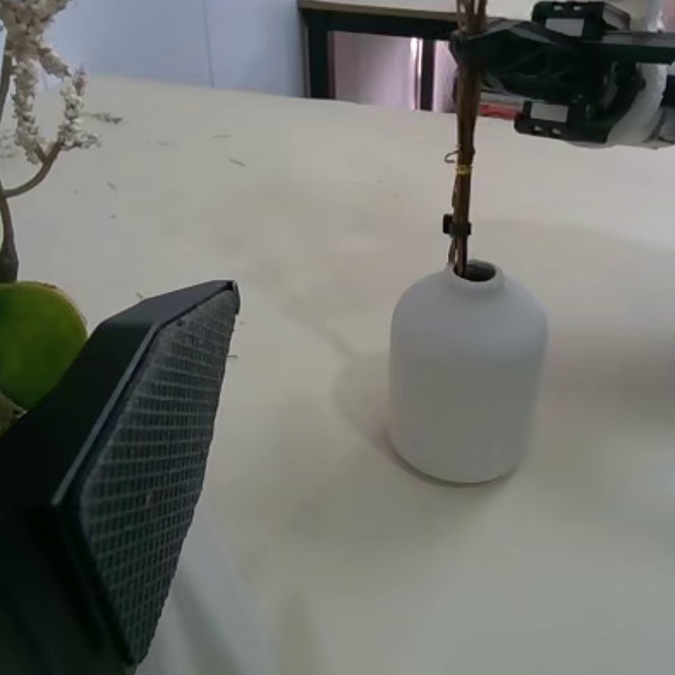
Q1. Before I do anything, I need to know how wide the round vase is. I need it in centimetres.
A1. Approximately 6.8 cm.

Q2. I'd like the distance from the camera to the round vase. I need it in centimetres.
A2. It's roughly 28.6 cm from the lens.

